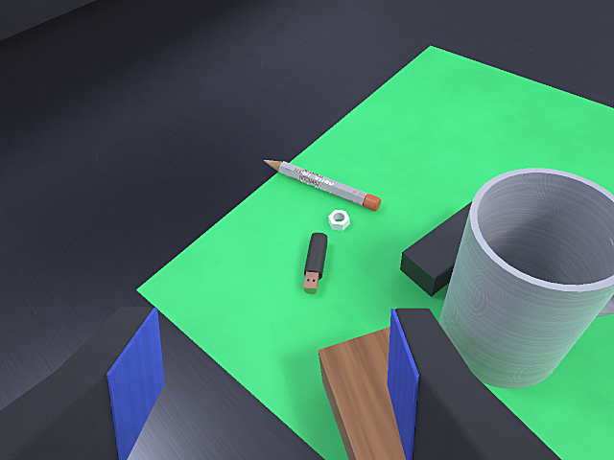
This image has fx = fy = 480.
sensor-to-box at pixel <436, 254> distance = 29.3 cm
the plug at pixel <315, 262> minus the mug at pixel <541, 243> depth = 5.1 cm
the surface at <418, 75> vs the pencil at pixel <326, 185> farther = The surface at <418, 75>
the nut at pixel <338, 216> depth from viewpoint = 34.1 cm
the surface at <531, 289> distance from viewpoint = 18.9 cm
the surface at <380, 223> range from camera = 33.8 cm
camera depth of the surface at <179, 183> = 38.1 cm
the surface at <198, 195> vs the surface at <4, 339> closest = The surface at <4, 339>
